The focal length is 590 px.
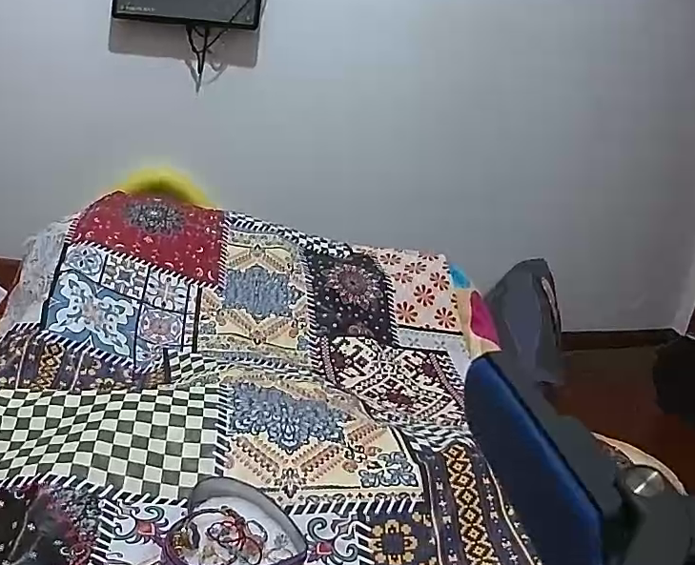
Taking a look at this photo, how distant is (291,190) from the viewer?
1.710 m

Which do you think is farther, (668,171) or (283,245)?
(668,171)

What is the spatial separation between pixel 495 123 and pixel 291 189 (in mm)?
673

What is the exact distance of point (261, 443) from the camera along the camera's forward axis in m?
0.504

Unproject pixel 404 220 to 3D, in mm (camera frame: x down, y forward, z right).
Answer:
(-189, 1824, 180)

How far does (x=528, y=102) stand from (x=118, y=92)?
125.7 cm

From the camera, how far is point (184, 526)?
38.5 cm

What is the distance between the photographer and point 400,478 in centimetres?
50.0

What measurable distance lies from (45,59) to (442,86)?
117.1cm

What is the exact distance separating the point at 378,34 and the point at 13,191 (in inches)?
46.68

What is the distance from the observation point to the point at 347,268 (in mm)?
1006

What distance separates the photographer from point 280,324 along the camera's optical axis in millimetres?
872

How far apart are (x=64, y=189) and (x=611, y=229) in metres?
1.873

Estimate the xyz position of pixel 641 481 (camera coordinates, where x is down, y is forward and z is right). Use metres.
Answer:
(0.035, 0.088, 0.052)

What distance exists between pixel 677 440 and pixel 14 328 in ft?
6.490

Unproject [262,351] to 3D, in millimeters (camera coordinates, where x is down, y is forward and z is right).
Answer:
(97, 819, -117)

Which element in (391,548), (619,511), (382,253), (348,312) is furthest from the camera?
(382,253)

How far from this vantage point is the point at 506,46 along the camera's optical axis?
166.4 centimetres

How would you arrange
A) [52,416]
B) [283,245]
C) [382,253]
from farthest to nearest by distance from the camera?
[382,253] > [283,245] > [52,416]

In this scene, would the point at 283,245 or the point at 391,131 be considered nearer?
the point at 283,245

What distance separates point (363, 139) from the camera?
1.689 meters

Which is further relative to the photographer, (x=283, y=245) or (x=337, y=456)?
(x=283, y=245)

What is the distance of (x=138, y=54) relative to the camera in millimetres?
1455
